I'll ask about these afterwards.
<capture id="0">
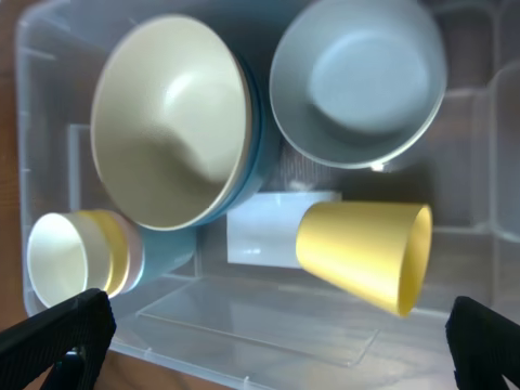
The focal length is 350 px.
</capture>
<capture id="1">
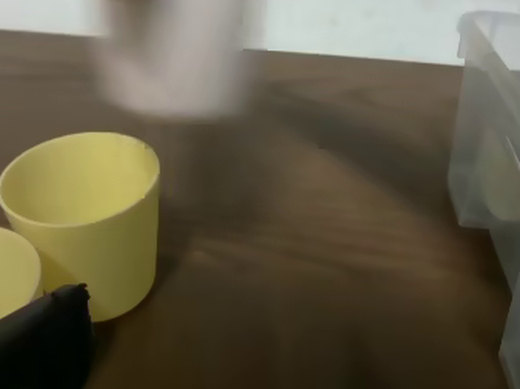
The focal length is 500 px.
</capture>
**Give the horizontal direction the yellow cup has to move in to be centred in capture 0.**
Left.

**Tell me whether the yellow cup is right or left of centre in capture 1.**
Left.

